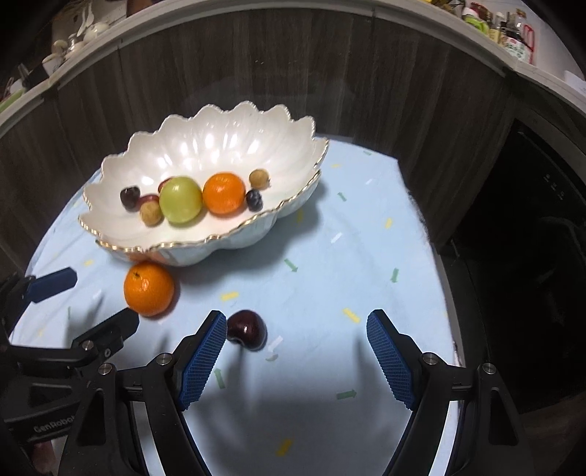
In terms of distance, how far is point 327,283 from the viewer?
0.187 m

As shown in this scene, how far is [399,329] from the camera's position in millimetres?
159

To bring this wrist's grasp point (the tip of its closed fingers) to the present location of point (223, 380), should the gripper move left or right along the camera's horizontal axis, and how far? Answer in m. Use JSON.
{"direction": "left", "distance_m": 0.053}

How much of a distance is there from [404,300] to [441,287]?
0.149 ft

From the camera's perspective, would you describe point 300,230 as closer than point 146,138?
Yes

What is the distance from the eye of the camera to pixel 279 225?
227 mm

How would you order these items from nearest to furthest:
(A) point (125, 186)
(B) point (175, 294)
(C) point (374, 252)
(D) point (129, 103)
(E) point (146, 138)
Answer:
(B) point (175, 294) < (C) point (374, 252) < (A) point (125, 186) < (E) point (146, 138) < (D) point (129, 103)

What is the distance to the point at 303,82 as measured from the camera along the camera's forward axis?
14.96 inches

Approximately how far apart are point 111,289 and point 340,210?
0.260m

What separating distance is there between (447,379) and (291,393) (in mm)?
109

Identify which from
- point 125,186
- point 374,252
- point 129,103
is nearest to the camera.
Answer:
point 374,252

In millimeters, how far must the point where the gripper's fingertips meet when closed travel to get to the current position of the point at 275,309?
48

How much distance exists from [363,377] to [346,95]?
0.502 metres

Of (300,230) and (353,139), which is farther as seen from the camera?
(353,139)

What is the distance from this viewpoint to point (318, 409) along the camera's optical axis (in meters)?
0.127

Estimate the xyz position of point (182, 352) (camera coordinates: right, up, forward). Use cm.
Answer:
(-4.6, -4.0, 7.7)

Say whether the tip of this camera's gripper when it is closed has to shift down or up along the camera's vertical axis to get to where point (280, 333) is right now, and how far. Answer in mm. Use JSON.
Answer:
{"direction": "down", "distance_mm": 24}

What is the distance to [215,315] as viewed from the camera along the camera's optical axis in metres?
0.107

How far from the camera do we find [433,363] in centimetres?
6.6

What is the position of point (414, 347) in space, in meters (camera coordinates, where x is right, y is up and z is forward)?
(0.049, -0.039, 0.078)

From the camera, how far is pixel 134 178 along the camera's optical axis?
24.2 centimetres

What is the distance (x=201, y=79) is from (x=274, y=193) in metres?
0.393

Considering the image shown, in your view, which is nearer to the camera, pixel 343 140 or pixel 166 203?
pixel 166 203

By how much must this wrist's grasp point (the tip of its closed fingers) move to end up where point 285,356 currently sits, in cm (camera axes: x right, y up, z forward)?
(-0.9, -3.8, 2.2)

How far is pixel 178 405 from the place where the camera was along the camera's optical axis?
5.6cm

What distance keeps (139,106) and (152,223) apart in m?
0.472

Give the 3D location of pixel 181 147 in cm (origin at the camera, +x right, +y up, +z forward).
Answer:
(-17.5, 16.0, 28.6)
